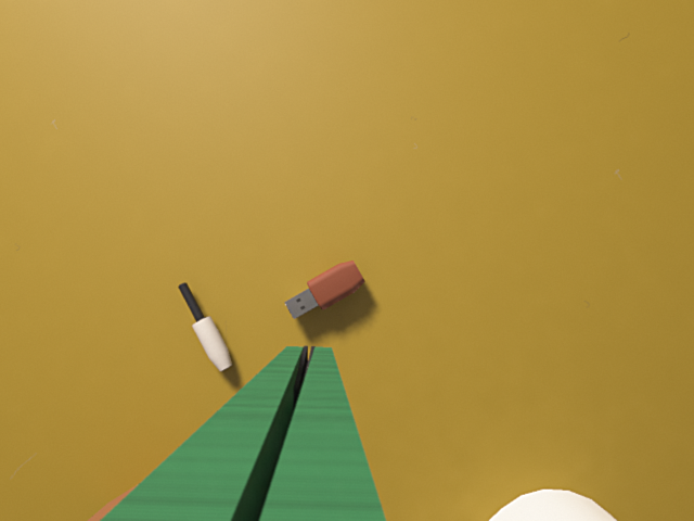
camera depth of the plug seen at 326,289 ... 19 cm
3D distance between the spot at 655,0 and the plug seen at 326,289 ... 19 cm
distance between the spot at 227,382 and the spot at 682,188 ... 21 cm
the spot at 617,265 depth (from camera) ... 19 cm
camera-to-spot at 244,309 distance ... 20 cm
the spot at 390,250 distance from the spot at 244,309 ... 7 cm
